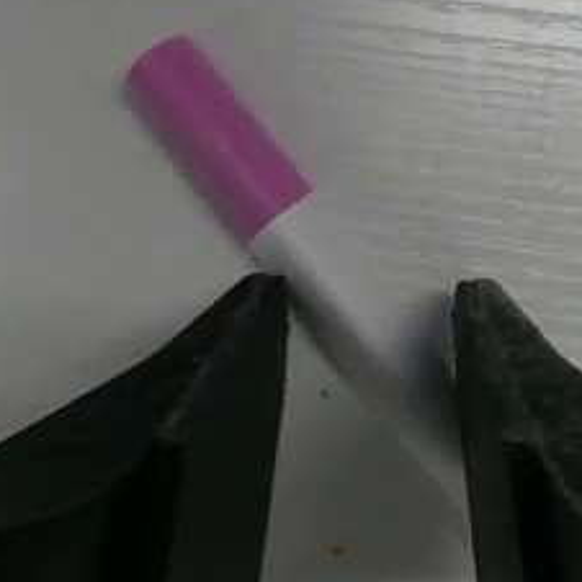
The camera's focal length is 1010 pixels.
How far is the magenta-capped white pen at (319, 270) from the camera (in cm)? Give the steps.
True size: about 1.2 cm
Opposite edges: (291, 293), (351, 244)
Size in pixels = sqrt((351 - 291)^2 + (293 - 244)^2) = 77 px
Distance from the camera = focal length * true size / size in pixels = 1010 * 1.2 / 77 = 15.7 cm
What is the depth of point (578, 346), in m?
0.156
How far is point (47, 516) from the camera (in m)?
0.061
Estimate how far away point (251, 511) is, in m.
0.122
